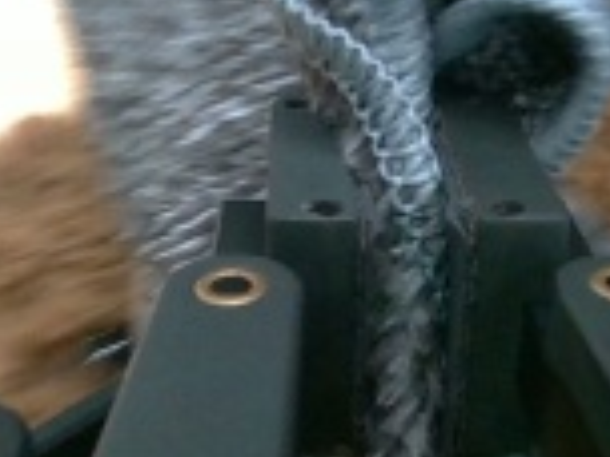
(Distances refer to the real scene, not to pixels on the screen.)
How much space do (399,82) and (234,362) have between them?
0.141ft

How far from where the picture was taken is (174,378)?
6.6 cm

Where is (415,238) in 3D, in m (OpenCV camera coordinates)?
(0.012, 0.001, 0.092)

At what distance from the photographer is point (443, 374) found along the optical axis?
9.2 cm

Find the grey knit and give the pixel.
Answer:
[218, 66]

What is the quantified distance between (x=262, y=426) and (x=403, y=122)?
0.04 m

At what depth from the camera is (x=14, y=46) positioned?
31.6 cm

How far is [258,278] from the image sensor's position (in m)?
0.08

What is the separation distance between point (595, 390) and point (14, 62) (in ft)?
0.93

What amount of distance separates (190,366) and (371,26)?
5.1 cm

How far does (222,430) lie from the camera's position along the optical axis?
0.06m

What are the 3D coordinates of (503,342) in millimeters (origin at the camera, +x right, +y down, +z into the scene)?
(20, 11, 86)

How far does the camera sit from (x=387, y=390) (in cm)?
9.1

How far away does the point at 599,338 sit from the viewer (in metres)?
0.07

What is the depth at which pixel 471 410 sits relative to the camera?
0.09 metres
